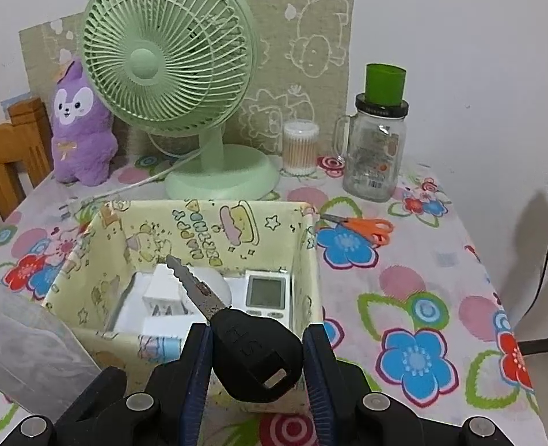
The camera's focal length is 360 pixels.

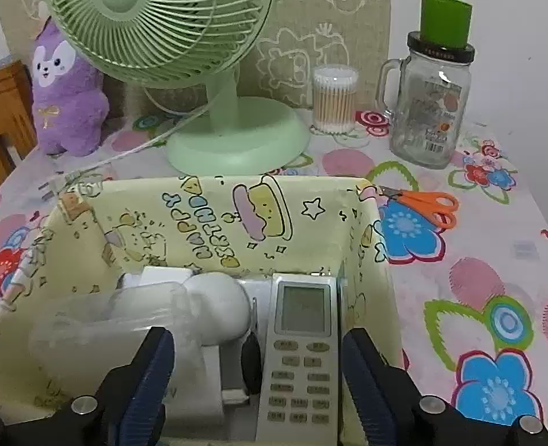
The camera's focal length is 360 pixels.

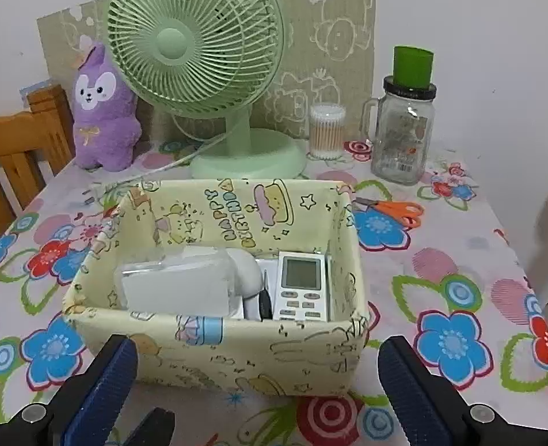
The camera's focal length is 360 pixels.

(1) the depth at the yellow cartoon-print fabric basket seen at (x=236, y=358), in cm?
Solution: 20.9cm.
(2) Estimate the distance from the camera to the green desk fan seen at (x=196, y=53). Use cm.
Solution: 32.3cm.
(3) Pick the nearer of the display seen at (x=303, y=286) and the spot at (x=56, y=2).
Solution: The display seen at (x=303, y=286).
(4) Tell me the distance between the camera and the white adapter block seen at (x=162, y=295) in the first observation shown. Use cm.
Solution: 30.8cm.
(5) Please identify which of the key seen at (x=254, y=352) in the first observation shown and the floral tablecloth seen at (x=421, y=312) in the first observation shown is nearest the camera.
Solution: The key.
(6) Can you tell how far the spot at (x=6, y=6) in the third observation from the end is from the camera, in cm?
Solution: 43.3cm.
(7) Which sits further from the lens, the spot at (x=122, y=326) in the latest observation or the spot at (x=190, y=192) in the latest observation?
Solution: The spot at (x=190, y=192) in the latest observation.
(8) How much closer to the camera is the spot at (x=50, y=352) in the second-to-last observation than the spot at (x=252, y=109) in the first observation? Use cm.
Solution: 43.5cm.
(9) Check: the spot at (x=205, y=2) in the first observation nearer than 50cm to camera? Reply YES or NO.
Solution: YES.
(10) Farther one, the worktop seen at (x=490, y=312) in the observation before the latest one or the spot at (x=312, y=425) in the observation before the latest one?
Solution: The worktop seen at (x=490, y=312) in the observation before the latest one.
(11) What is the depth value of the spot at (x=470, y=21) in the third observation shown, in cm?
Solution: 44.7cm.
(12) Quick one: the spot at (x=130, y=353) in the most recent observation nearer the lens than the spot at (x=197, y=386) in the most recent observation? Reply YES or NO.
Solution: YES.
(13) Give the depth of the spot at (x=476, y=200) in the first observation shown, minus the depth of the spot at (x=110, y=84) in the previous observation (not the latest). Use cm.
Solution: 17.8cm.
